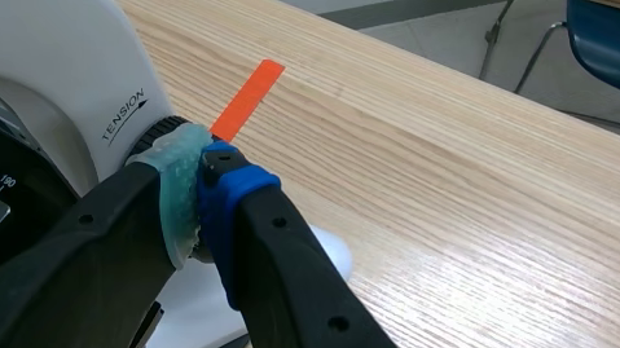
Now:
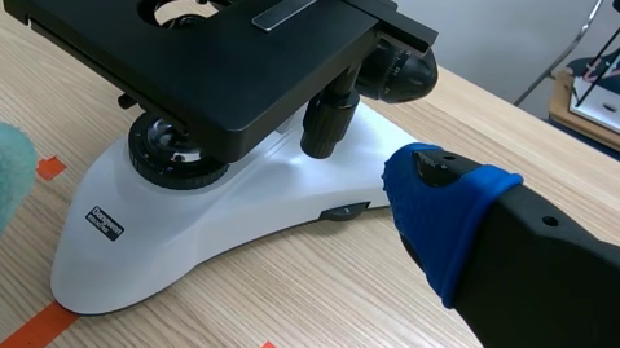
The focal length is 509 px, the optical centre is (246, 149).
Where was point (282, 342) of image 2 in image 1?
out of view
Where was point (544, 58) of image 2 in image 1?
out of view
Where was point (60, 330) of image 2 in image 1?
out of view
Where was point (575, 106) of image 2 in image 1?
out of view
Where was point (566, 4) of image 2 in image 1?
out of view
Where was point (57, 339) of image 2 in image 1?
out of view
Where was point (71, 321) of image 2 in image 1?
out of view
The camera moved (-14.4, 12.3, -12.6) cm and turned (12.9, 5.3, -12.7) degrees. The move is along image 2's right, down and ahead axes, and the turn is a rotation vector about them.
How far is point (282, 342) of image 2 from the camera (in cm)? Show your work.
Same point in image 1: out of view, so can't triangulate
Estimated depth: about 32.5 cm
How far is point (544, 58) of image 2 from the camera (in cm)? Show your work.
Same point in image 1: out of view, so can't triangulate
Estimated depth: about 141.6 cm
